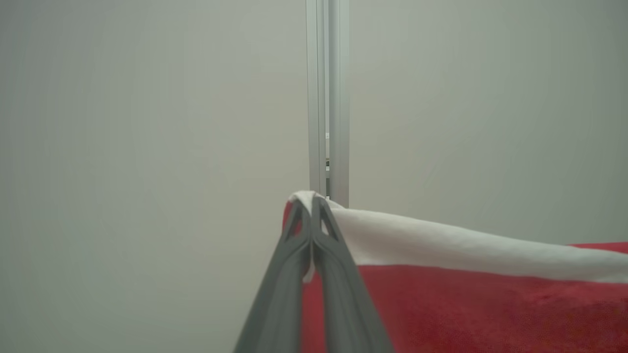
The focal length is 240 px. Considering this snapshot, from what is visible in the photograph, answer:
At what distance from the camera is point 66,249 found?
0.360 meters

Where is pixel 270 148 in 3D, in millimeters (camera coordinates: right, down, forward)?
(-74, -67, 416)

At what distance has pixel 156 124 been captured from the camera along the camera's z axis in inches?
14.73

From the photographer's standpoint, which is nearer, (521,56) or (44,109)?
(44,109)

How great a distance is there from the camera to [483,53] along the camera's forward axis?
0.494 m

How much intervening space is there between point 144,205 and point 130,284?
0.134m

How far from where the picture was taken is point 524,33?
497 millimetres

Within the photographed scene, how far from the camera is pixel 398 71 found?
0.461m

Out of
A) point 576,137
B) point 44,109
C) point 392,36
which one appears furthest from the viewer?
point 576,137

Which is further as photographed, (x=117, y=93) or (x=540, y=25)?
(x=540, y=25)

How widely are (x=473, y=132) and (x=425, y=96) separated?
13.8 cm

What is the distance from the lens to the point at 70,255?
1.187 ft

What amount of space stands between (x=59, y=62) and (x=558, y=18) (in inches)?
36.87

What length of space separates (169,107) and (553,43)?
793 millimetres

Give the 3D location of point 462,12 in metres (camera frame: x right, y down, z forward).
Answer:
(0.305, -0.358, 0.477)

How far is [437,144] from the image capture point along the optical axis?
49.1 cm

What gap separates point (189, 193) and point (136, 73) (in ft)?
0.659

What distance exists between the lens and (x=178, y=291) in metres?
0.404

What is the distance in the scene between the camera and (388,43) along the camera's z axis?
45.2 cm

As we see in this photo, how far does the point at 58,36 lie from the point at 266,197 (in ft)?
1.296

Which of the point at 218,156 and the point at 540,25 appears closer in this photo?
the point at 218,156

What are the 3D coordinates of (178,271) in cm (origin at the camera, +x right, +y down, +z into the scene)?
(-22.7, 14.3, 40.0)

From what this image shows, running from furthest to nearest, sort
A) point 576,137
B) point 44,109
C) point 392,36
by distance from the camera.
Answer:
1. point 576,137
2. point 392,36
3. point 44,109
